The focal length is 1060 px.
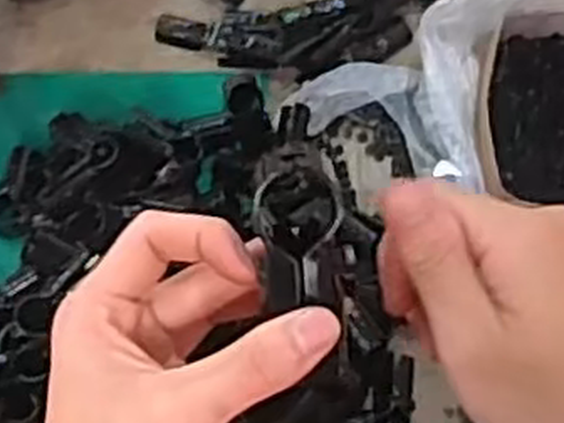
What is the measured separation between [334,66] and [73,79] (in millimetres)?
257

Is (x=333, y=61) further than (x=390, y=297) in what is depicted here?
Yes

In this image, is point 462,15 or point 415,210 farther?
point 462,15

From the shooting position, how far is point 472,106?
0.948 m

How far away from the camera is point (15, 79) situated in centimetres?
103.4

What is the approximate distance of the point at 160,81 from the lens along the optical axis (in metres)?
1.035

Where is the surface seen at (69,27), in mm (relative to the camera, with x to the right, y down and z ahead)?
(-212, -184, 1060)

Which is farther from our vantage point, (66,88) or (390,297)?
(66,88)

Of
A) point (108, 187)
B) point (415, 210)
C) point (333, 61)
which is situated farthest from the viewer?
point (333, 61)

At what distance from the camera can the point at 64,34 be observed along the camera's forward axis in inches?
41.63

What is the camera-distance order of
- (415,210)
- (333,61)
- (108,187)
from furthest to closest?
(333,61) > (108,187) > (415,210)

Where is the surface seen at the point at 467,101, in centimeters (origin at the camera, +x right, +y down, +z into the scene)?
(16.7, -9.9, 95.1)

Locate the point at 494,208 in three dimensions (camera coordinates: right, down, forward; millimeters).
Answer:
(74, -1, 366)

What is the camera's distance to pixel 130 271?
0.383m

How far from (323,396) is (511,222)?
49.3cm

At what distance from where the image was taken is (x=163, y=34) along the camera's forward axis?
3.462 feet

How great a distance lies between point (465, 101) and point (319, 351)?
625mm

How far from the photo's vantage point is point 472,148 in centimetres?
93.4

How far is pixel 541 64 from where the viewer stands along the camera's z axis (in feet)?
3.230

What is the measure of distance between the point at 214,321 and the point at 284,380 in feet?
0.220

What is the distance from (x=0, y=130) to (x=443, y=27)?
43.6cm

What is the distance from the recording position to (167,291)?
0.394m

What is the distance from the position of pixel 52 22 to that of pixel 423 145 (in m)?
0.394
